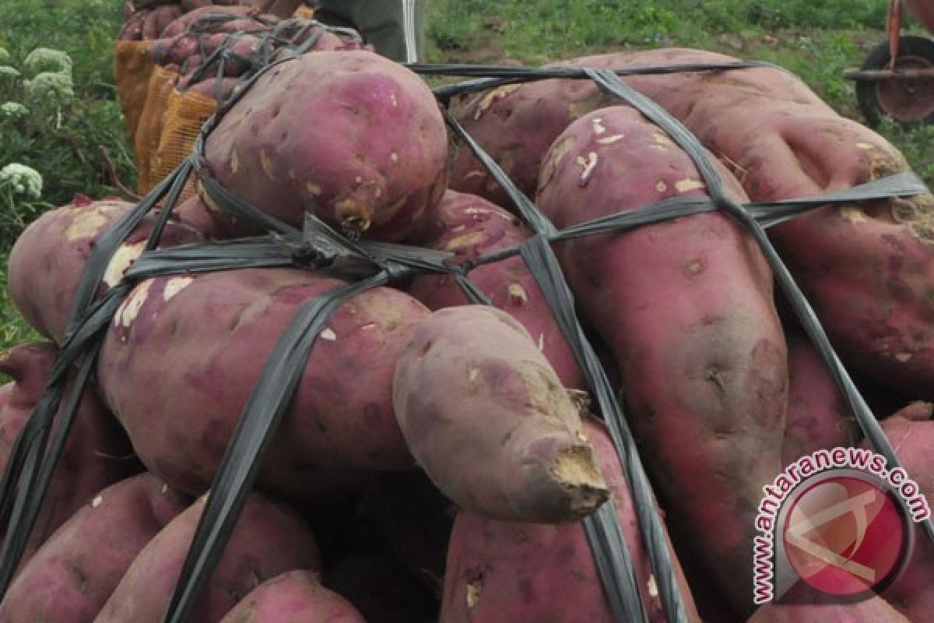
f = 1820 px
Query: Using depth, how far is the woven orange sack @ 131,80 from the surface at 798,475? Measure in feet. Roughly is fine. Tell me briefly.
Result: 7 ft or so.
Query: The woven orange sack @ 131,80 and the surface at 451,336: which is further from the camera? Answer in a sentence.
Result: My answer is the woven orange sack @ 131,80.
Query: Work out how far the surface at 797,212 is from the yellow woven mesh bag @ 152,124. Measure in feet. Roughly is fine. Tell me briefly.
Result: Best guess: 6 ft.
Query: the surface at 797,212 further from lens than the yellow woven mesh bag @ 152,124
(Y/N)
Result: N
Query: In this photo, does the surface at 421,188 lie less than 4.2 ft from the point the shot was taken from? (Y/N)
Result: N
